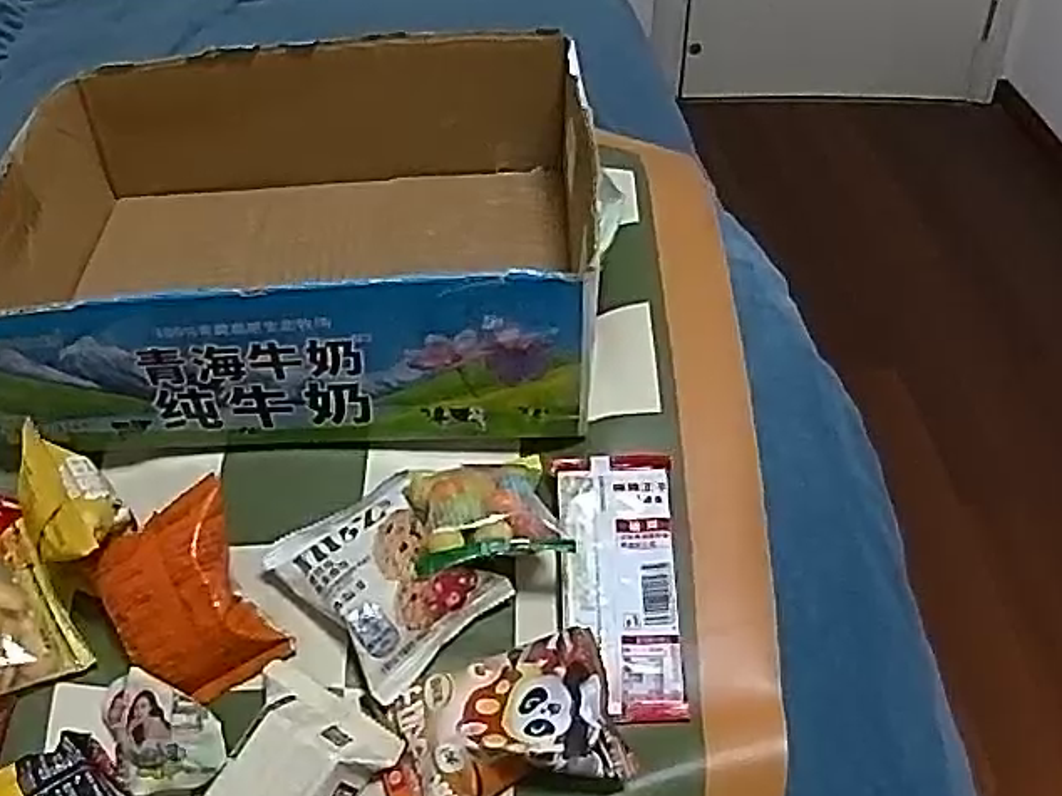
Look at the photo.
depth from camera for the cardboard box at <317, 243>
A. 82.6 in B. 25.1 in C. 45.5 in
B.

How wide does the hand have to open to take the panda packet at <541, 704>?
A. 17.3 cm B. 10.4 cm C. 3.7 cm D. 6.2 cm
D.

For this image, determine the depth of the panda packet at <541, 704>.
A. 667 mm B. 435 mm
B.

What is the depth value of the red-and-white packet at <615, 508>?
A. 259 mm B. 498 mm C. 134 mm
B.

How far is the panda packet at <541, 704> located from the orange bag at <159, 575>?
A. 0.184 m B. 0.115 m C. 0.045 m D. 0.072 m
A.

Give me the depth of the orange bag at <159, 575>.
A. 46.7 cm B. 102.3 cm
A.

